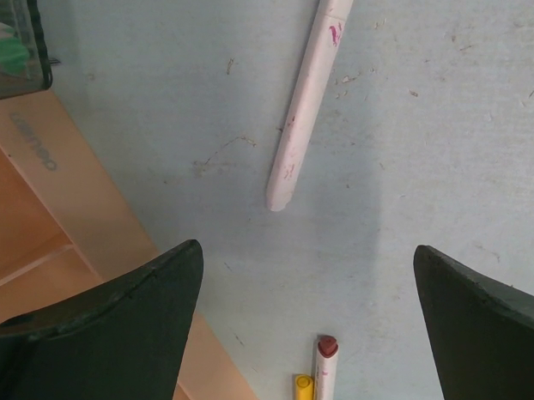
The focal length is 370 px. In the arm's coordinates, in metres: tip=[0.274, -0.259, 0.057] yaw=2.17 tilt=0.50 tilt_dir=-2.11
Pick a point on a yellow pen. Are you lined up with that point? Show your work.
Yellow pen: pixel (304, 382)
Where the gripper would land: (327, 204)
Error right in the picture ≈ -0.014 m
Error up in the picture ≈ -0.132 m
Picture right, in the arm's axes = (cos(yaw), sin(yaw)) = (cos(2.17), sin(2.17)) = (-0.564, 0.826)
Picture up, in the arm's axes = (-sin(yaw), cos(yaw)) = (-0.826, -0.564)
Move = error right × picture right + error up × picture up = -0.014 × (-0.564, 0.826) + (-0.132) × (-0.826, -0.564) = (0.117, 0.063) m
Target = tip + move = (0.274, -0.259) + (0.117, 0.063) = (0.391, -0.196) m
Length of the move = √(0.117² + 0.063²) = 0.133 m
Lined up (within 0.02 m)? 0.133 ≥ 0.02, so no
